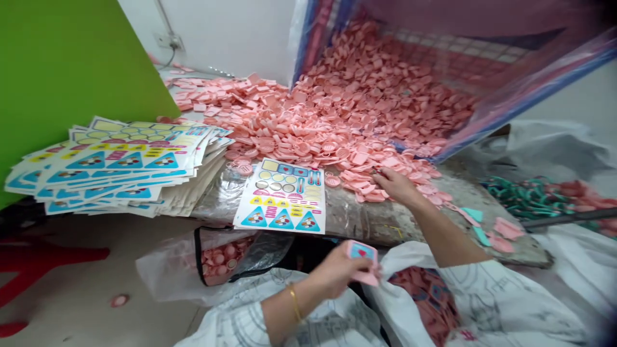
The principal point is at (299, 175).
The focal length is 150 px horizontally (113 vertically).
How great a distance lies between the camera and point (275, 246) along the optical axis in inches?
17.95

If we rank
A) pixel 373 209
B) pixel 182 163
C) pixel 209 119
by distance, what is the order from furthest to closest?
1. pixel 209 119
2. pixel 373 209
3. pixel 182 163

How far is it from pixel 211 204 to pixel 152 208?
11.1cm

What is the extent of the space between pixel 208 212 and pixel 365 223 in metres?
0.410

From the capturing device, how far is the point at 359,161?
0.527 m

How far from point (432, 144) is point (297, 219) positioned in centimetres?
77.0

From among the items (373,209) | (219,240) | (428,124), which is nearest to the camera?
(373,209)

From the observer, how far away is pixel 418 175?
567 mm

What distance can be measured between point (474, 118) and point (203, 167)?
3.002ft

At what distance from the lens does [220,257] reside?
0.650 metres

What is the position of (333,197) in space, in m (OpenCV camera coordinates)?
(0.102, 0.090, 0.464)

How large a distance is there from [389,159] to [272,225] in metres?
0.526

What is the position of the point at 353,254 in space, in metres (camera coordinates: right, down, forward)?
(0.105, 0.204, 0.298)

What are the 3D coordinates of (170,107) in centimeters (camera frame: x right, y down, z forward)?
(-47.6, -33.1, 56.2)

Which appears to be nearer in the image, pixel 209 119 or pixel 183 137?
pixel 183 137

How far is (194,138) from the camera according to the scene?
415 mm

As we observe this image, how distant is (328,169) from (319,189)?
0.453 feet

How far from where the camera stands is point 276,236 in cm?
47.5

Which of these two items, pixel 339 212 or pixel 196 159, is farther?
pixel 339 212

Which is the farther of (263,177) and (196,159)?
(263,177)

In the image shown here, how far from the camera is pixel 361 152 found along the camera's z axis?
1.721 ft

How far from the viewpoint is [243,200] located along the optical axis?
40.8 centimetres

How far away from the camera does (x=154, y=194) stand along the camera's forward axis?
0.988ft
